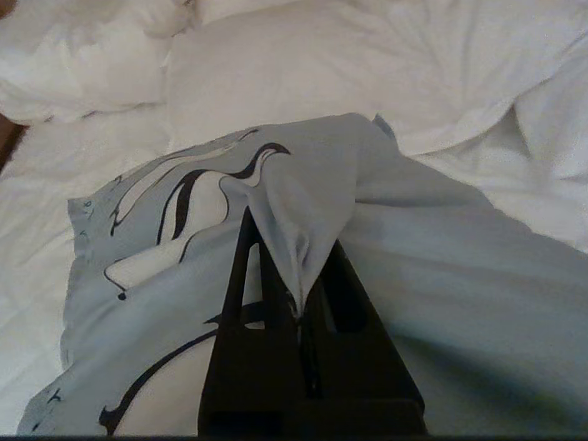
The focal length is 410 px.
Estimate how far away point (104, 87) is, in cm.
86.6
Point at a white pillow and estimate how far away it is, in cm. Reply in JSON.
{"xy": [431, 61], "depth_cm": 66.5}
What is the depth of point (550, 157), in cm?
58.9
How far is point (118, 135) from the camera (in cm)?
95.7
